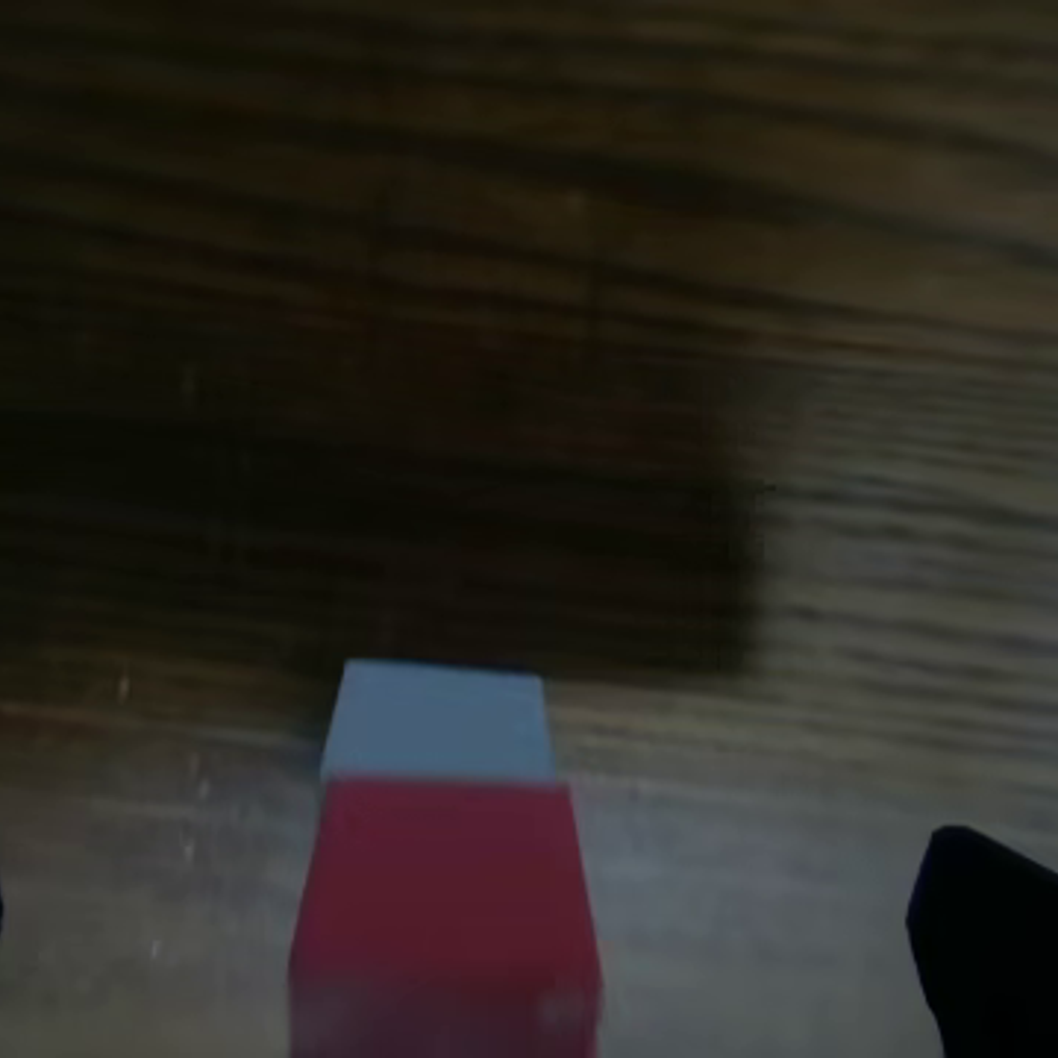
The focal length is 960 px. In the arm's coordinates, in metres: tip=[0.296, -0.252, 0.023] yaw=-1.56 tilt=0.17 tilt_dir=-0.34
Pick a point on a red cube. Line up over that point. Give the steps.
Red cube: pixel (445, 912)
Going straight down, the gripper lands at: (443, 883)
Error right in the picture: about 0.000 m
Error up in the picture: about 0.007 m, after correcting for the viewing angle (in raw pixels, the point is below the landing spot)
Picture right, in the arm's axes = (cos(yaw), sin(yaw)) = (cos(-1.56), sin(-1.56)) = (0.011, -1.000)
Picture up, in the arm's axes = (-sin(yaw), cos(yaw)) = (1.000, 0.011)
Move = error right * picture right + error up * picture up = 0.000 * (0.011, -1.000) + 0.007 * (1.000, 0.011) = (0.007, 0.000) m
Goal = tip + move = (0.296, -0.252) + (0.007, 0.000) = (0.303, -0.252) m
Distance to move = sqrt(0.007^2 + 0.000^2) = 0.007 m
Lined up before moving (within 0.02 m)? 0.007 < 0.02, so yes
